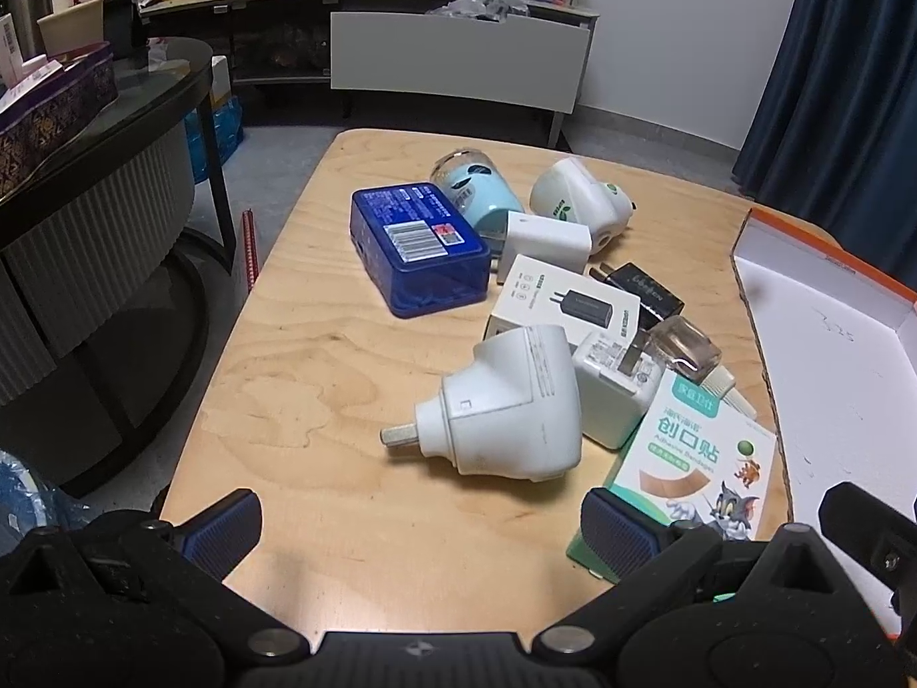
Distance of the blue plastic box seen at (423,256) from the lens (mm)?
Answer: It's 233 mm away.
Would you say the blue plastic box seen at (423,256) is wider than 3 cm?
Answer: Yes
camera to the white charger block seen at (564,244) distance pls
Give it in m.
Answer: The white charger block seen at (564,244) sits about 0.244 m away.
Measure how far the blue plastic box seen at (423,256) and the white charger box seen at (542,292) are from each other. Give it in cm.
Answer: Around 5.9 cm, point to point.
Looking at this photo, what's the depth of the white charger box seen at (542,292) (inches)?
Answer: The depth is 9.1 in.
